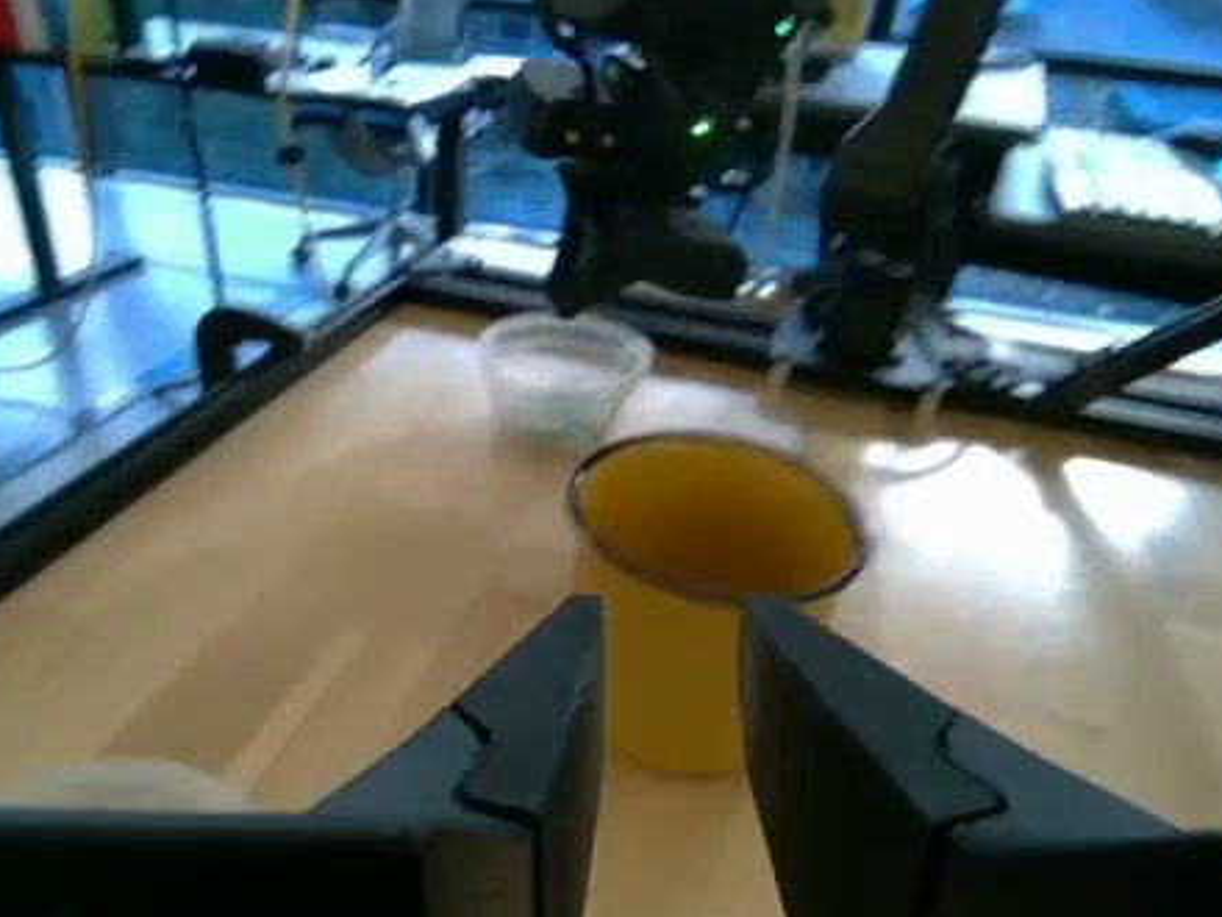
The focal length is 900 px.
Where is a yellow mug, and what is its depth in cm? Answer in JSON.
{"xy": [715, 523], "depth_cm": 38.8}
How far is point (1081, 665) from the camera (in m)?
0.425
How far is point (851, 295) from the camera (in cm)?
63.4
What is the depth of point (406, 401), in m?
0.593
